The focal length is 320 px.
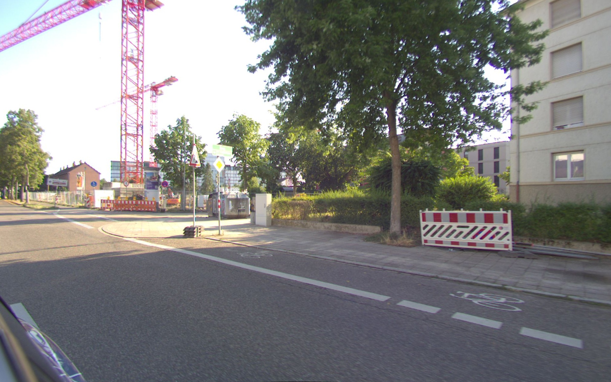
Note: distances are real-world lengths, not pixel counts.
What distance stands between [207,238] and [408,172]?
9293 mm

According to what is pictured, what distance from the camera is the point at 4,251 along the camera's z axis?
27.9ft

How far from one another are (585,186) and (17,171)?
73.9 meters

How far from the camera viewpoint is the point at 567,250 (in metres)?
7.60

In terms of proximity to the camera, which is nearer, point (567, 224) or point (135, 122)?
point (567, 224)

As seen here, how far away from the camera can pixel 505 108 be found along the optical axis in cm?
857

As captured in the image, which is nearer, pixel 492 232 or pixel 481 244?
pixel 481 244

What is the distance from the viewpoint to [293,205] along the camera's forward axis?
14.1 metres

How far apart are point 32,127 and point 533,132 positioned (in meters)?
76.0

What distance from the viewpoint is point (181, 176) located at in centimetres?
3299

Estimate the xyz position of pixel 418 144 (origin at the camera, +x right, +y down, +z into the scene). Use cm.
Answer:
(390, -145, 1047)

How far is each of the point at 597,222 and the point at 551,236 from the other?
0.95 meters

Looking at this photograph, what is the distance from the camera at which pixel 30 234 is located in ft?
39.3

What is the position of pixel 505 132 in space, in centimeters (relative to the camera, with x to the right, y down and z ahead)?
(682, -184, 1056)

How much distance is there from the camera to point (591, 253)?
7.44m

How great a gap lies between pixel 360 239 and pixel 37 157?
71.2 metres

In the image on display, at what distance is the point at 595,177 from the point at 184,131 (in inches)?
1248

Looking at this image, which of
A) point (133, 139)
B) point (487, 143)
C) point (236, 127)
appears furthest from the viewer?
point (133, 139)

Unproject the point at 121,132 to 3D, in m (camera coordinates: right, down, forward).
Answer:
(-22.08, -6.83, 39.02)

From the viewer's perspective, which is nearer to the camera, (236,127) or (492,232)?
(492,232)

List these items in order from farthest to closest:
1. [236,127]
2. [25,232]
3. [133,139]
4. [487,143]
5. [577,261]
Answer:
[133,139] > [236,127] > [25,232] > [487,143] > [577,261]

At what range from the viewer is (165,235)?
37.4 ft

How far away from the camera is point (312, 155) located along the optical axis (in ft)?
94.0
